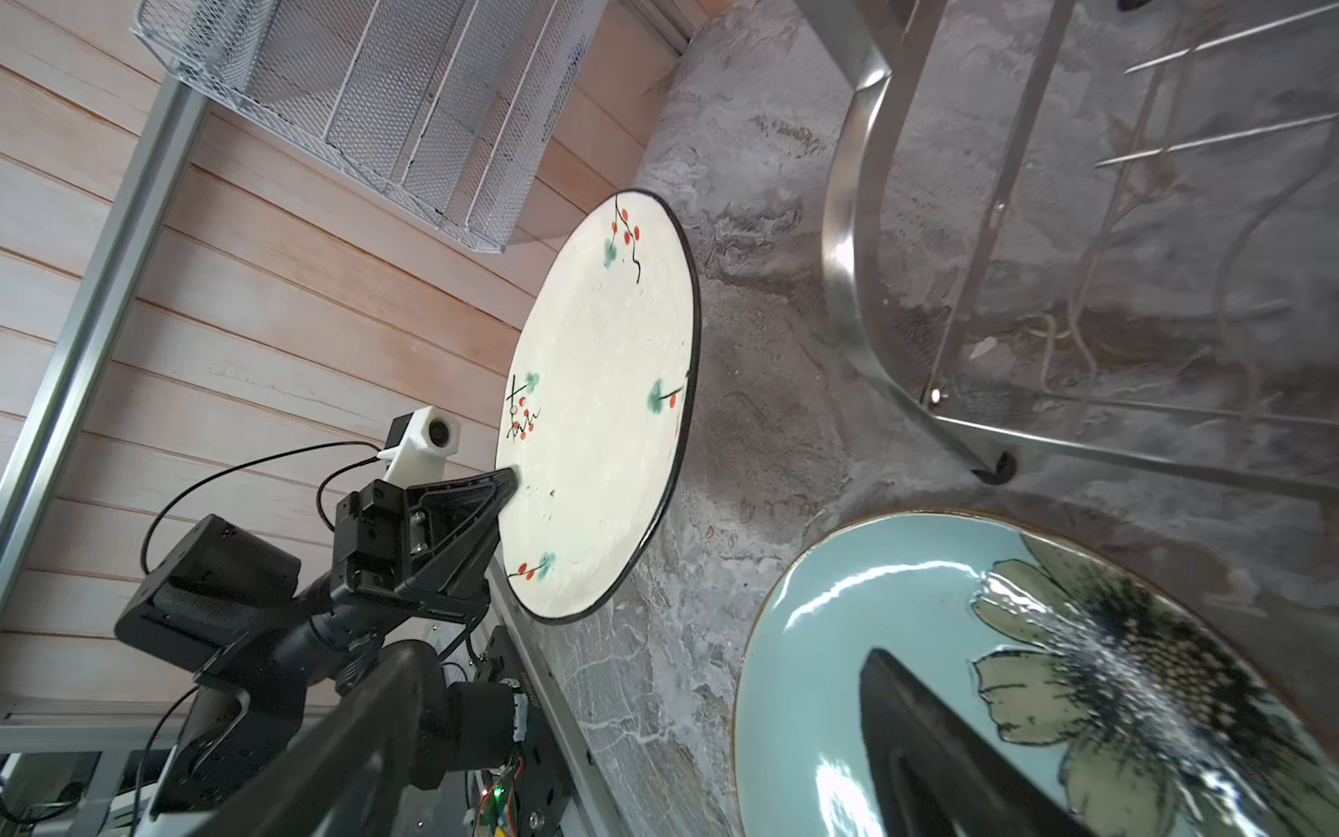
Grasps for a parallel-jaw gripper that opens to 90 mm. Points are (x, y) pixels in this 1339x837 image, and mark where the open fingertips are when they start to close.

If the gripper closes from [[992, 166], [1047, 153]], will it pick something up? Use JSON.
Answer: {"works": true}

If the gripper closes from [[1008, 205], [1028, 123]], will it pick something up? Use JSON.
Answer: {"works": false, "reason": "too_narrow"}

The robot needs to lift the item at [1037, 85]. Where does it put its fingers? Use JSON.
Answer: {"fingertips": [[985, 164], [1057, 146]]}

